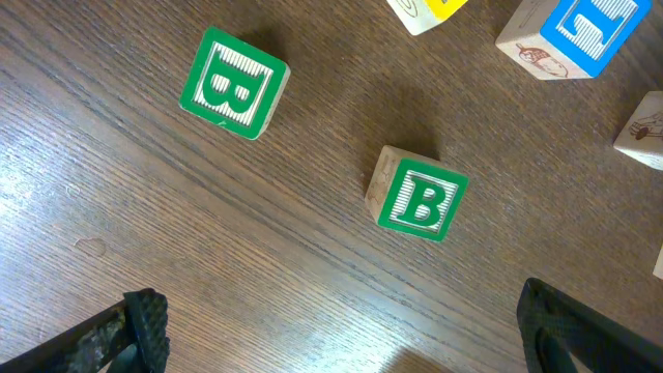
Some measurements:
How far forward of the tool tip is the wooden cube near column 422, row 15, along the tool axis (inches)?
2.8in
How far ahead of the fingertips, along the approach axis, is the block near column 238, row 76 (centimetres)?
5.2cm
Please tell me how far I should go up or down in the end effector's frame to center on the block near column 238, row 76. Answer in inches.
Up: 2.2in
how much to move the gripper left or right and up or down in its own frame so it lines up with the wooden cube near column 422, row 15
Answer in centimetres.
Right: 3.4cm / up: 7.5cm
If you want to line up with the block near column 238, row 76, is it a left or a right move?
Left
